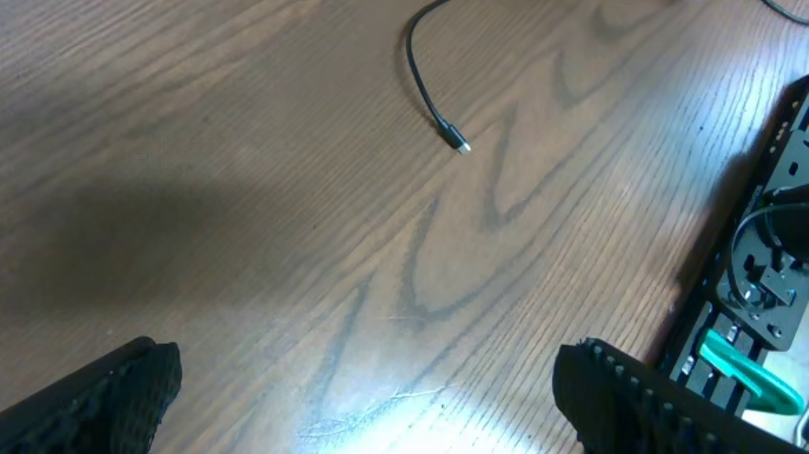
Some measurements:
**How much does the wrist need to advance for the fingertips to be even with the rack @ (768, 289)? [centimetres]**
20.6

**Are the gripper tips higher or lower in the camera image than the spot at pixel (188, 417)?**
higher

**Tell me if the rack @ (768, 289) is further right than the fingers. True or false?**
true

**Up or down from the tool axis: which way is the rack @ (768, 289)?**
down

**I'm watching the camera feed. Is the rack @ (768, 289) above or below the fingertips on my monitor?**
above

